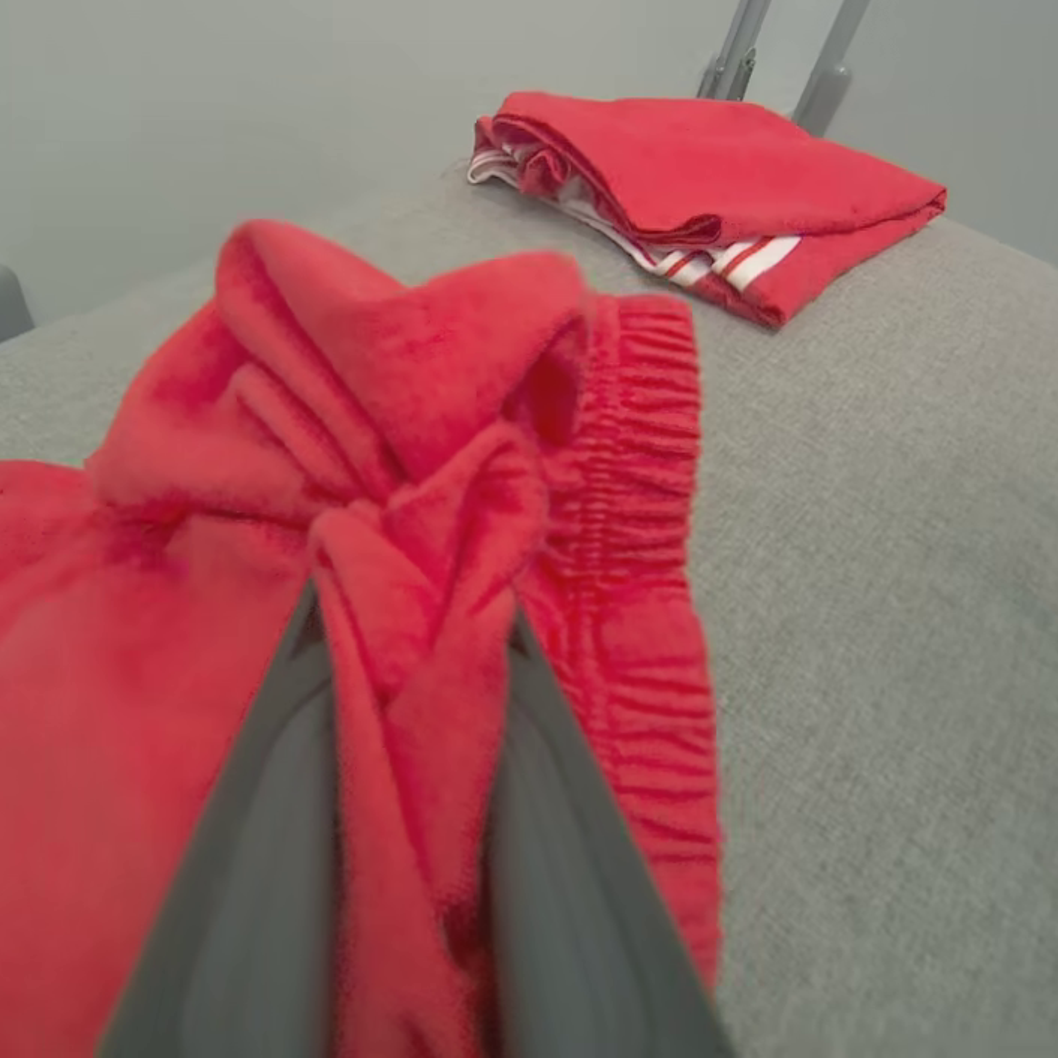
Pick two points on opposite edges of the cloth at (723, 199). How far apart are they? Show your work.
Real size ≈ 18.2 cm
Edge pixels: (503, 103), (862, 260)
Size in pixels = √((862 − 503)² + (260 − 103)²) = 392 px
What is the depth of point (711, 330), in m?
0.29
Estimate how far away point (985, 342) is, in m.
0.31
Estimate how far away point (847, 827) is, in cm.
16.0
